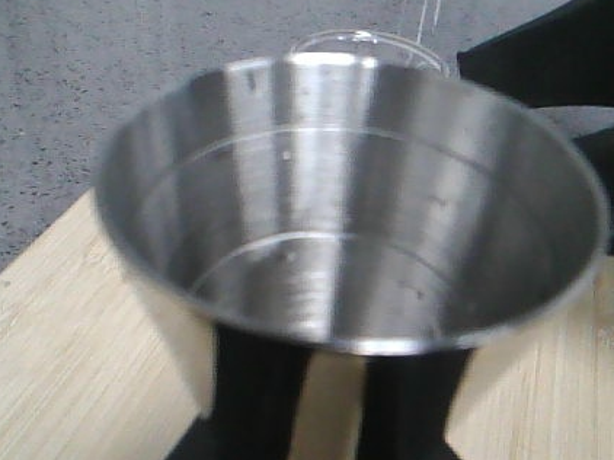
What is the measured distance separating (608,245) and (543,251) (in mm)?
114

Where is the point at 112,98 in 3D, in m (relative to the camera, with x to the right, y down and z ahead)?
(-0.094, -0.063, 0.347)

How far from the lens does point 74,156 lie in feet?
1.003

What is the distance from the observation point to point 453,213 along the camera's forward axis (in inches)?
3.77

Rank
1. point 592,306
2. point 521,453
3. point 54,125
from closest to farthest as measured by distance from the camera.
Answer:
1. point 521,453
2. point 592,306
3. point 54,125

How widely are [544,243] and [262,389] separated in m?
0.039

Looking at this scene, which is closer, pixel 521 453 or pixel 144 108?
pixel 144 108

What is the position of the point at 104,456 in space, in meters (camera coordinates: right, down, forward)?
(-0.049, 0.055, 0.175)

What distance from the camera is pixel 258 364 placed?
2.39 inches

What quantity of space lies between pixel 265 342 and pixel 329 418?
11 mm

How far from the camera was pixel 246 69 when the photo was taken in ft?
0.297

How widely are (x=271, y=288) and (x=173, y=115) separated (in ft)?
0.111

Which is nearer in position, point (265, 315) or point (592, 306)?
point (265, 315)

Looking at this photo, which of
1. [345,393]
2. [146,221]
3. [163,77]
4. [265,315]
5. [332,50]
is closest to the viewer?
[345,393]

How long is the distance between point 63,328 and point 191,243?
0.415ft

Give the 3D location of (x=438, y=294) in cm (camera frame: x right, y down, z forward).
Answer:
(1.9, 1.0, 10.6)

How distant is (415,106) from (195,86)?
28 millimetres

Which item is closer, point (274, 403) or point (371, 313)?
point (274, 403)

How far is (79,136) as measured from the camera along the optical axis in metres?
0.319

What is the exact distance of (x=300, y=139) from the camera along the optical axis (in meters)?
0.096

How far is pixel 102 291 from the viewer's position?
217 mm

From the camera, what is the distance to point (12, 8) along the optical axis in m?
0.413

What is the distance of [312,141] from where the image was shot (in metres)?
0.097
